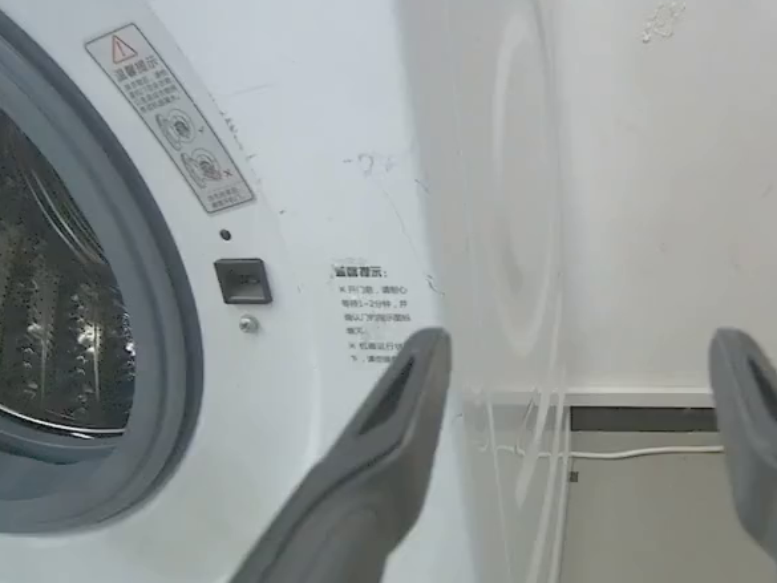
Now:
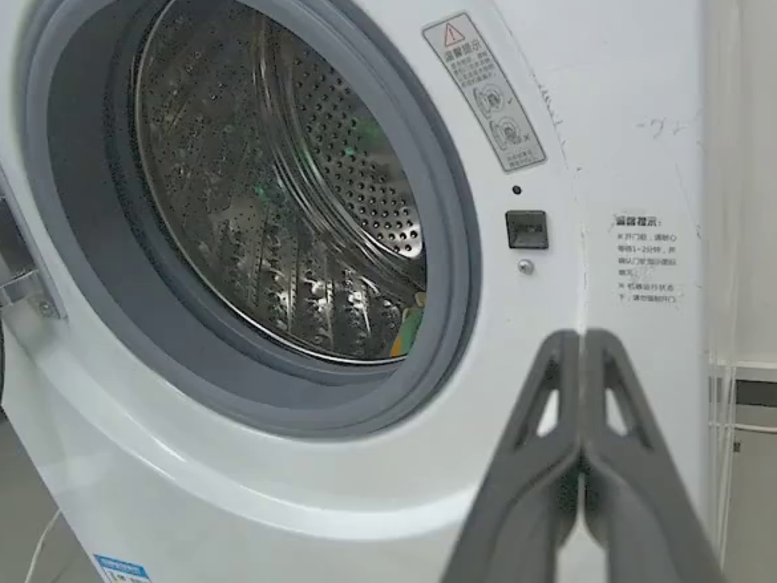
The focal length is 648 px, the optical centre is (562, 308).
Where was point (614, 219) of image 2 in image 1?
[333, 270]
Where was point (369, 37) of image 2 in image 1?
[22, 52]
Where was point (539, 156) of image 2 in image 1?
[246, 194]
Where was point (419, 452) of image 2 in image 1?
[160, 541]
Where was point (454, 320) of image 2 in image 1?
[174, 389]
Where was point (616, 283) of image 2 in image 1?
[346, 343]
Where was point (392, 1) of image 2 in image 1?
[41, 9]
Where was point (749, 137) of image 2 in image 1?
[569, 161]
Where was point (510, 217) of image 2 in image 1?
[222, 266]
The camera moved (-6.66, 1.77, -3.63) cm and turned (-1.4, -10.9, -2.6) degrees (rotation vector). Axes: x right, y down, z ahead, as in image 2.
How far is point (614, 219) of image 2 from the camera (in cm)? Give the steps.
Same point in image 1: (333, 270)
Lens distortion: small
Corrected for the turn = (333, 270) rotated by (1.4, 10.9, 2.6) degrees = (466, 249)
Disparity in x = 466 - 614 = -148 px
Pixels from centre = 466 - 562 = -96 px
Depth = (focal length × move right - pixels from centre × move ahead) / disparity = (648 × (-6.66) - (-96) × (-3.63)) / (-148) = (-4315.68 - 348.48) / (-148) = -4664.16 / (-148) = 31.5 cm
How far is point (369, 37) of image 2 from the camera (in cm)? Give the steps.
Same point in image 1: (22, 52)
Lens distortion: too large to triangulate
Estimated depth ≈ 33.4 cm
